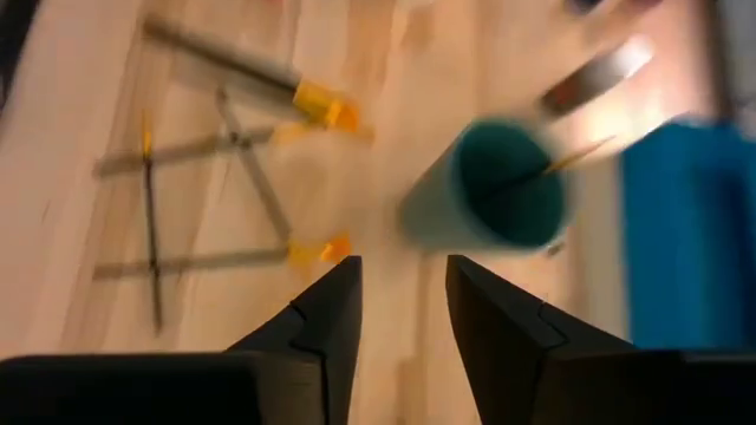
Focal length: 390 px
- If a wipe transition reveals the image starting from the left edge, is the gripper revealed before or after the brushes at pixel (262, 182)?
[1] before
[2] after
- 2
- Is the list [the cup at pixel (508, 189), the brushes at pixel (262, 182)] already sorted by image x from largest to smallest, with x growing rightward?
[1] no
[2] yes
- 2
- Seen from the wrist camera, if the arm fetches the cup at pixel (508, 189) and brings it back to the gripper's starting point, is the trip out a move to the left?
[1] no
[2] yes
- 1
